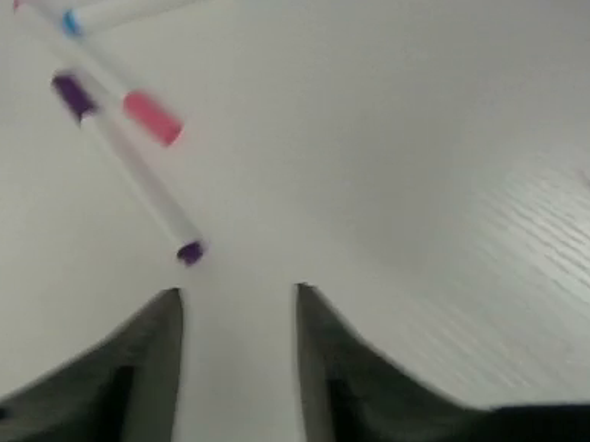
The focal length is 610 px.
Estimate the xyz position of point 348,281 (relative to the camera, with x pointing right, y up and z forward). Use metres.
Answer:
(0.023, -0.026, 0.264)

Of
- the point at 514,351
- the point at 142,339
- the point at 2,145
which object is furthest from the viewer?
the point at 2,145

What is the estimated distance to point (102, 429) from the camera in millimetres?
77

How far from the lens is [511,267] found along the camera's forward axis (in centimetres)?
25.2

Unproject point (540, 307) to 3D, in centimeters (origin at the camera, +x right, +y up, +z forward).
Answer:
(9.9, -3.5, 24.8)

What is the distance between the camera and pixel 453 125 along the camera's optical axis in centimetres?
26.2

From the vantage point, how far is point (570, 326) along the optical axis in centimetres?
24.5

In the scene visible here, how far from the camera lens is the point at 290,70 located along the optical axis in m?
0.280

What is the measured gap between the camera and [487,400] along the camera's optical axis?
248 mm

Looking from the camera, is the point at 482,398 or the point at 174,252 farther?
the point at 174,252

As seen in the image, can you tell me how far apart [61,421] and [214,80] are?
0.775 ft

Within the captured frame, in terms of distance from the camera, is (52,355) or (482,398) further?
(52,355)

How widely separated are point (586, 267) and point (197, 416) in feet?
0.580

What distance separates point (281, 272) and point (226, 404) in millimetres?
64

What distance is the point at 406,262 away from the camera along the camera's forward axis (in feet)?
0.853

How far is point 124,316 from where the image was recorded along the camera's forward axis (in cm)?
28.3

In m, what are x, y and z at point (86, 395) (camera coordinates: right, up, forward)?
(-0.029, -0.024, 0.081)

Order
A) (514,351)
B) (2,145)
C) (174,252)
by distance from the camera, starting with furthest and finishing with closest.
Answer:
(2,145) > (174,252) > (514,351)

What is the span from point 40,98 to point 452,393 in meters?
0.244

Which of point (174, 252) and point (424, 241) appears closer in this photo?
point (424, 241)

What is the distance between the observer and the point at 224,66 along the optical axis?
28.7cm

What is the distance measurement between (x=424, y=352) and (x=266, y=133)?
4.70 inches

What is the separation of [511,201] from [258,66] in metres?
0.128
